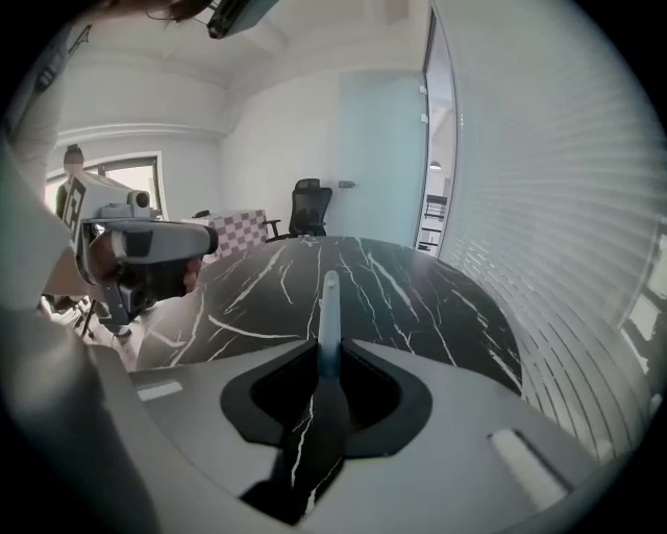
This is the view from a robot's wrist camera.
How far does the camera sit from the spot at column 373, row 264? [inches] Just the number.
18.1
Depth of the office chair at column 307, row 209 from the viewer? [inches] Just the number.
72.2
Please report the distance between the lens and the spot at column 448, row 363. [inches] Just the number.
6.6
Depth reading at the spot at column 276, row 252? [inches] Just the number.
21.3
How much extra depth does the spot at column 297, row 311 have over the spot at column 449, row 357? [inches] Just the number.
4.0
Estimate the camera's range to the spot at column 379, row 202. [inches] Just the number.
65.1
